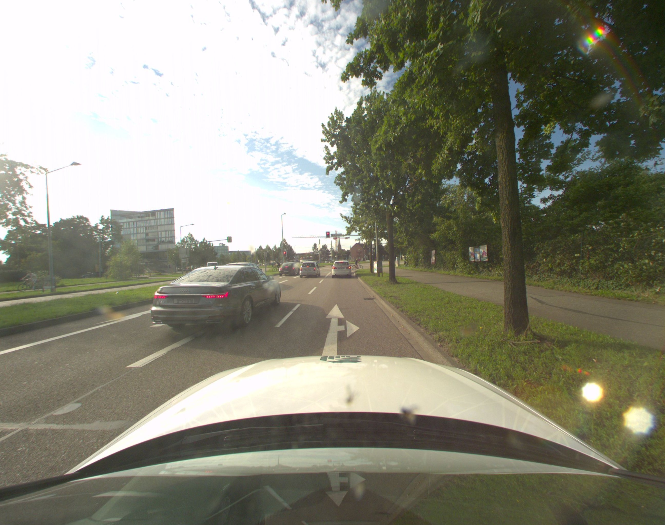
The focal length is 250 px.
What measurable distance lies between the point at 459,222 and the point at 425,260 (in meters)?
8.16

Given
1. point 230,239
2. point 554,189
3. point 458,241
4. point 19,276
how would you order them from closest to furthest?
1. point 554,189
2. point 458,241
3. point 230,239
4. point 19,276

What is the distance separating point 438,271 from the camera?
769 inches

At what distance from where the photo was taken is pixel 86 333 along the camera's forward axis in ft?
18.9

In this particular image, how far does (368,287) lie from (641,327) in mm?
9709

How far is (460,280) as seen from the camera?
13484 millimetres

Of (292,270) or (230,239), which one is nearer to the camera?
(292,270)

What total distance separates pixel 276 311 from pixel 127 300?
246 inches

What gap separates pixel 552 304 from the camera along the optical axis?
6709mm

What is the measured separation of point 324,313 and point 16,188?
2289 centimetres

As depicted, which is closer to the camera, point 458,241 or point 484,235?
point 484,235

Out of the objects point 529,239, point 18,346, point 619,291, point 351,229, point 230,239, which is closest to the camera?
point 18,346

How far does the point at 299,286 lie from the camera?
1560 centimetres

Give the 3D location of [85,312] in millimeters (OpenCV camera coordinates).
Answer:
(-7640, 1527, 7546)

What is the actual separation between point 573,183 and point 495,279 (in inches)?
197

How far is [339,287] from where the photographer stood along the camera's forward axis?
1481 cm

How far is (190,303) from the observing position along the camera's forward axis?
4967 mm

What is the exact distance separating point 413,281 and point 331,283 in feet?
19.1

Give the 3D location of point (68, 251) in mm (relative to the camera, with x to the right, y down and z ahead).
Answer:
(-64309, -2228, 59659)

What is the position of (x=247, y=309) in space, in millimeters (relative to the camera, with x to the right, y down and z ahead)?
(-2153, 1143, 5974)

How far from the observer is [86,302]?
934cm

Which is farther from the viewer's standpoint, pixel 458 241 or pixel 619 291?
pixel 458 241

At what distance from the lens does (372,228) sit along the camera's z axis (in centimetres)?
2392
